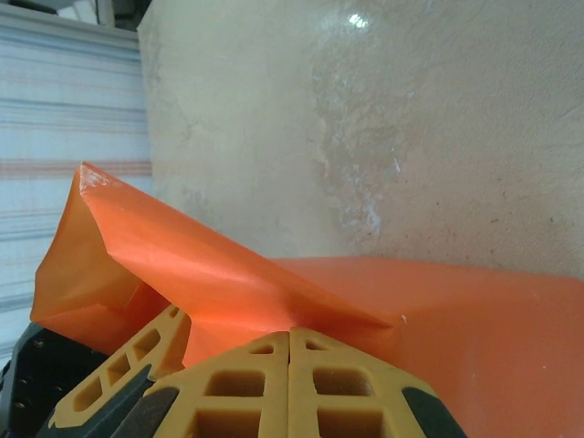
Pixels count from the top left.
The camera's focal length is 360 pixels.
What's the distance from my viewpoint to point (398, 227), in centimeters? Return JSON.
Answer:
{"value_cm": 25.0}
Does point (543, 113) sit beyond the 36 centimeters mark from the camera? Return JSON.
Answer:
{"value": false}
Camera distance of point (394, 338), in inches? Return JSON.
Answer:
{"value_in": 3.4}
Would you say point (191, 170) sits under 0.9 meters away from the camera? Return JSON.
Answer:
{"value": true}
